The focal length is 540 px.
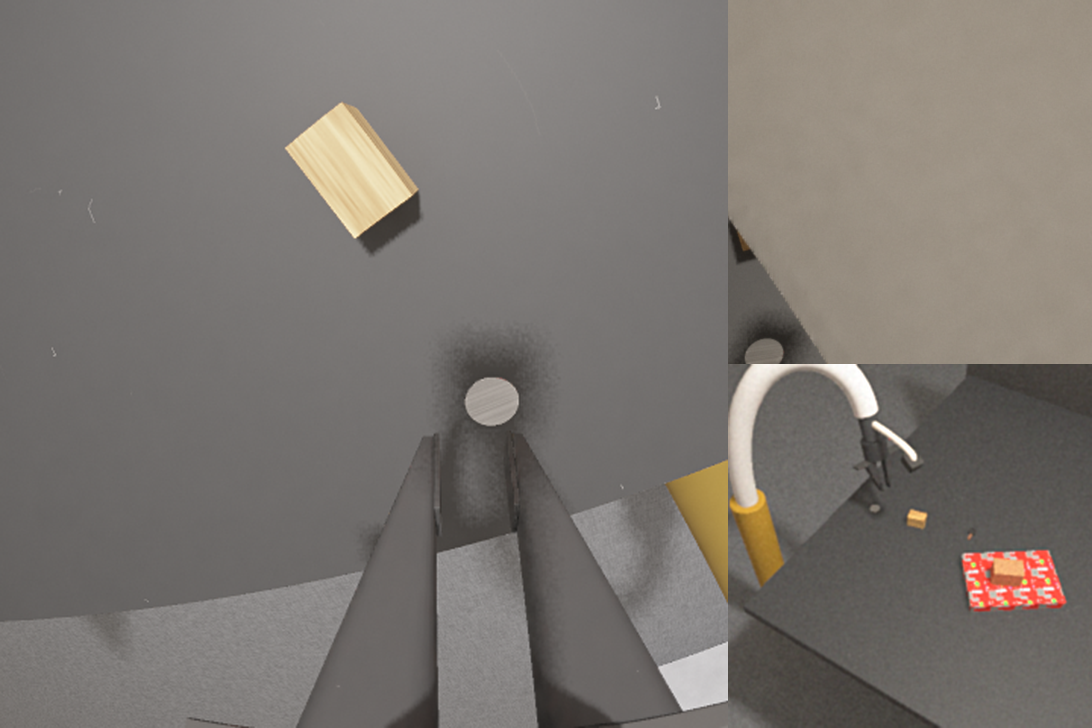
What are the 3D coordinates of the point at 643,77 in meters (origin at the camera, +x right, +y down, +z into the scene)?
(0.109, -0.118, 0.176)

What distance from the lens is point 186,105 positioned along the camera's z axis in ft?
0.697

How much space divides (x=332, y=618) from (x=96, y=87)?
4.065 feet

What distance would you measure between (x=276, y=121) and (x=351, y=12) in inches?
2.16

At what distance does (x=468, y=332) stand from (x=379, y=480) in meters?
0.090

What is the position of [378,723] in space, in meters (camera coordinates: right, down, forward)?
(0.000, 0.068, 0.087)

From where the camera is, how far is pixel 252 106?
20.9 centimetres

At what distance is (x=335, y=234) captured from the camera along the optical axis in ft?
0.736

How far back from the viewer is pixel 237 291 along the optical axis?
0.794 feet

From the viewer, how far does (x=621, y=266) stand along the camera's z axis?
0.208m

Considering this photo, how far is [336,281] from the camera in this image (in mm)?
232

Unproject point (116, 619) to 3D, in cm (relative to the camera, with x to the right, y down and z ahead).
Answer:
(-77.1, 74.4, 138.6)

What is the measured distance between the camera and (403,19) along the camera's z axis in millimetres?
185

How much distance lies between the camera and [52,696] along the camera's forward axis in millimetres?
1780

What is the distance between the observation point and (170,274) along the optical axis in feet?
0.800

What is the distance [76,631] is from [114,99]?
1813mm
